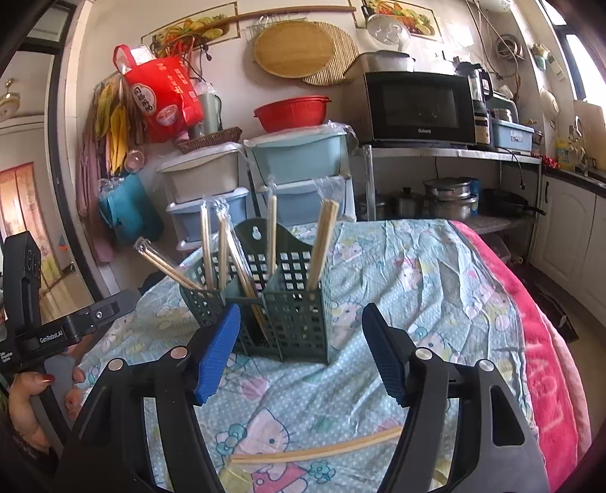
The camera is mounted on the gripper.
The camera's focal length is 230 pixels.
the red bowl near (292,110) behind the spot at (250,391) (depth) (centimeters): 45
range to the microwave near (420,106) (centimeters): 60
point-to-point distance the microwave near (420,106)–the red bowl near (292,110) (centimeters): 44
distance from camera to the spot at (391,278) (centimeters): 39
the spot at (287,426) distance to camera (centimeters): 18
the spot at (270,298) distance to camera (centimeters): 23
